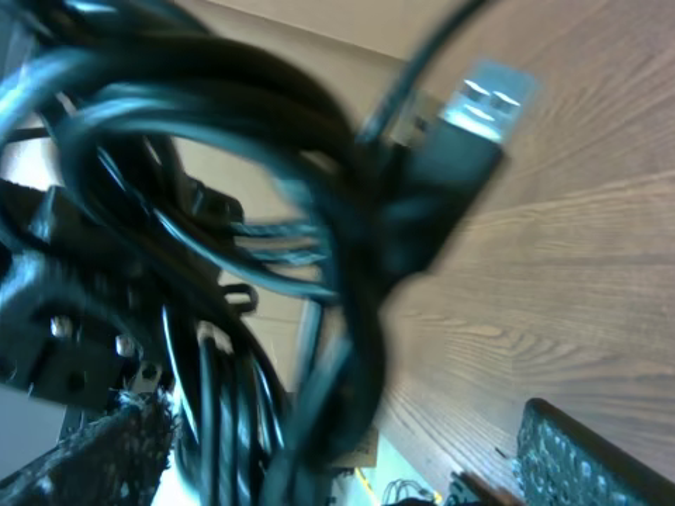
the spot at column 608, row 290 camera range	42.8 centimeters
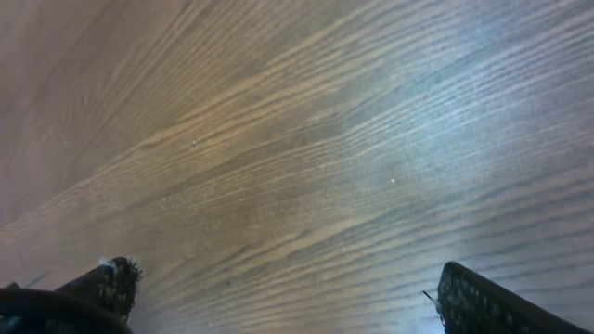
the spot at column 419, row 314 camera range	23.4 centimeters
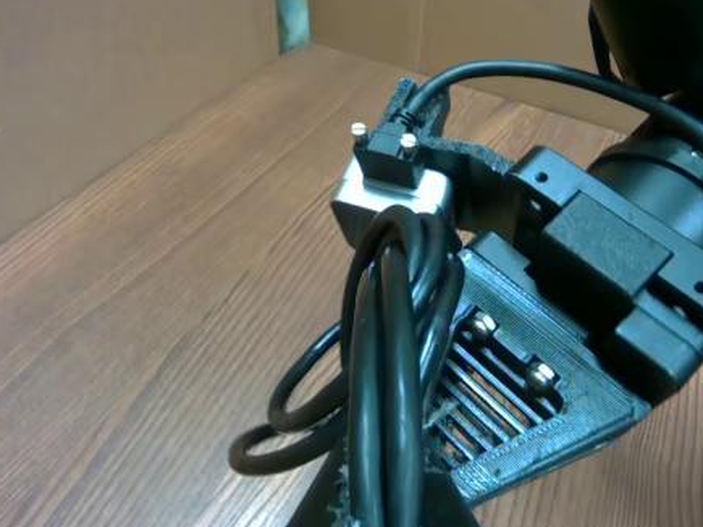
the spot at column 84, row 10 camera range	59.6 centimeters
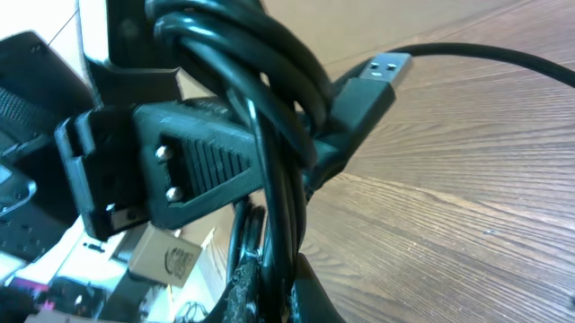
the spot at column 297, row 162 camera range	8.6 centimeters
